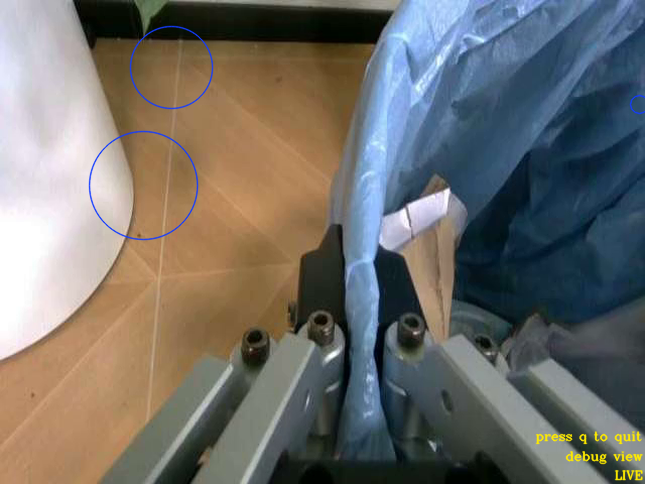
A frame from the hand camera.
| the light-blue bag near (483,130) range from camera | 17.8 centimetres. |
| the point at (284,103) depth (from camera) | 65.2 centimetres. |
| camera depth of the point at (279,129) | 62.1 centimetres. |
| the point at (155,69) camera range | 63.5 centimetres. |
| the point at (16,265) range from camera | 34.2 centimetres. |
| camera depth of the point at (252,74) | 67.4 centimetres. |
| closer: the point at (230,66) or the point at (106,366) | The point at (106,366). |
